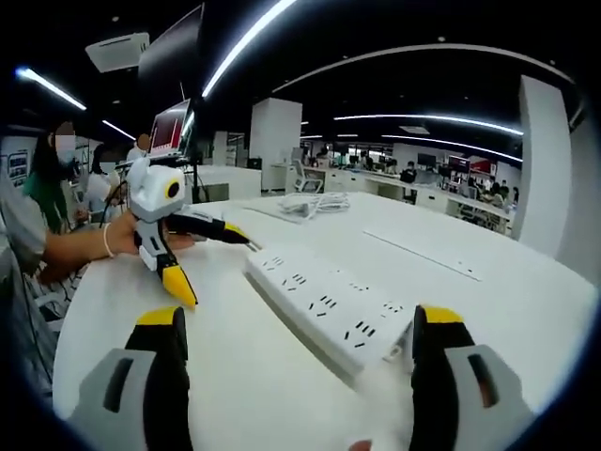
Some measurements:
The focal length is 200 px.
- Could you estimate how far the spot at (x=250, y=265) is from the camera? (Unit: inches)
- Looks like 9.8 inches.
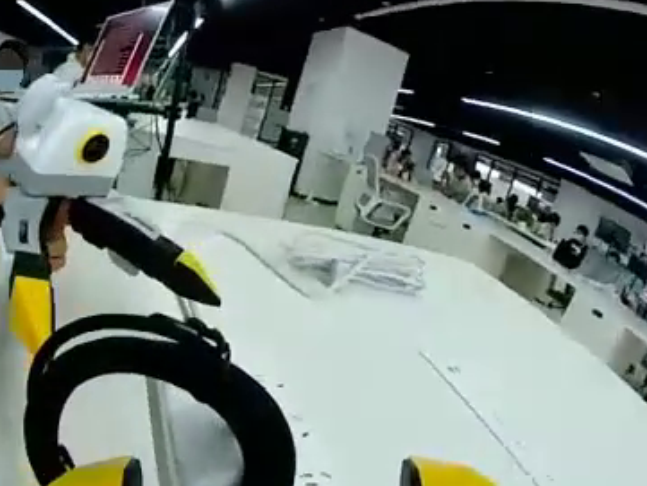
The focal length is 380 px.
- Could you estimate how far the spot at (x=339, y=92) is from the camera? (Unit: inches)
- Looks like 170.1 inches.
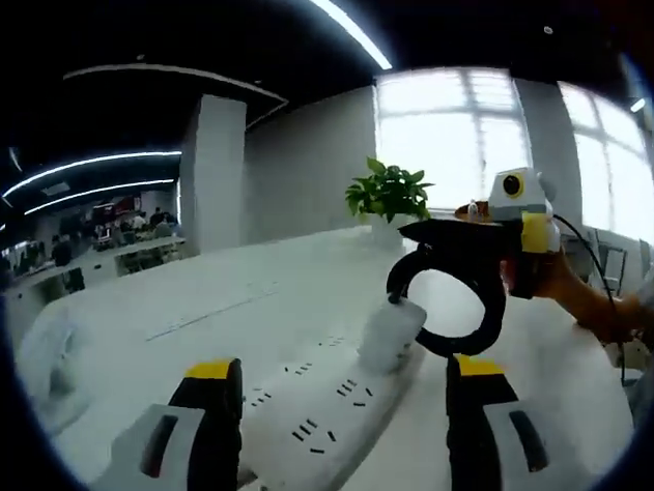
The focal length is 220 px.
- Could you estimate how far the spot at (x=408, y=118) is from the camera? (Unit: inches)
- Looks like 80.2 inches.
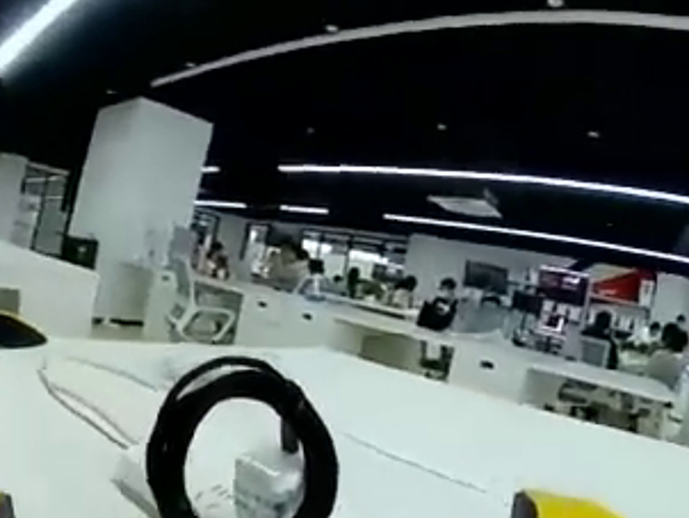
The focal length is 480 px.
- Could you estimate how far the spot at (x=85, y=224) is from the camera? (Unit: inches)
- Looks like 166.7 inches.
